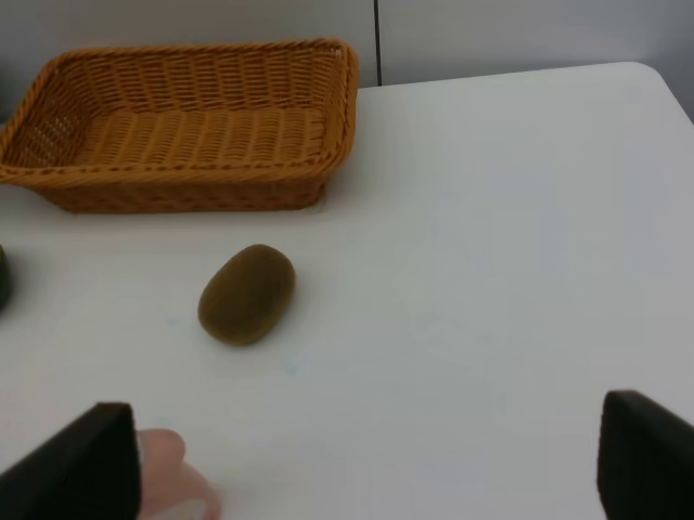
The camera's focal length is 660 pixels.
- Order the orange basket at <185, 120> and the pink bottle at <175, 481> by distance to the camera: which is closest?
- The nearer one is the pink bottle.
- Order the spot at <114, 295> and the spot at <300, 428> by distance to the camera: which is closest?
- The nearer one is the spot at <300, 428>.
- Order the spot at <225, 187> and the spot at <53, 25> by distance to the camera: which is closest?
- The nearer one is the spot at <225, 187>.
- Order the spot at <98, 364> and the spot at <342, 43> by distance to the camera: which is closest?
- The nearer one is the spot at <98, 364>.
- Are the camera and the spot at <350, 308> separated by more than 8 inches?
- Yep
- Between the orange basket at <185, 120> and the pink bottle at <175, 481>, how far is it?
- Somewhere around 16.3 inches.
